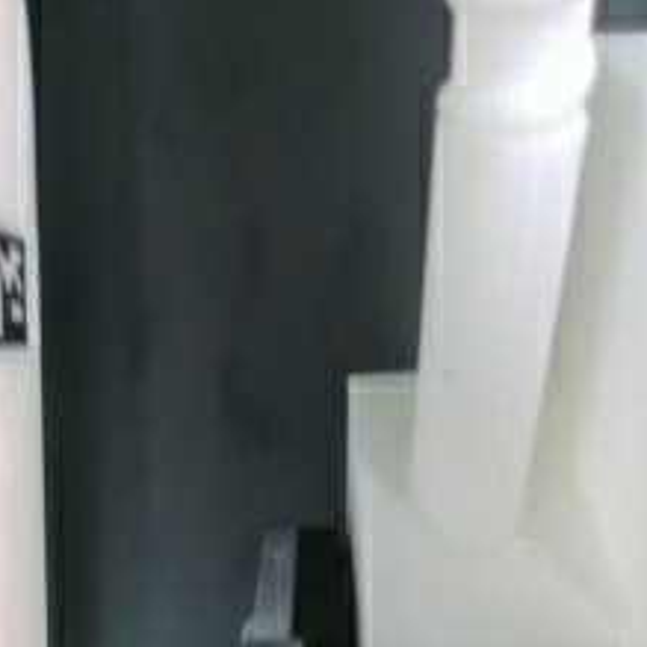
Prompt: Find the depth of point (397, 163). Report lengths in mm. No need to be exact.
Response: 159 millimetres

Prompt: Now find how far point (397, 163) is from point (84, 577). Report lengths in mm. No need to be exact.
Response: 132 millimetres

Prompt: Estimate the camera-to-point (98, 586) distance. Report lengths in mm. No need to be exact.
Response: 160 millimetres

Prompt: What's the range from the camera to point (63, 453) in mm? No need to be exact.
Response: 160 millimetres

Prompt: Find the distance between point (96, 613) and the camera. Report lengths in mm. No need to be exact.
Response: 160 millimetres

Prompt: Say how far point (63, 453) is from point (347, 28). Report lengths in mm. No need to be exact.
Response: 126 millimetres

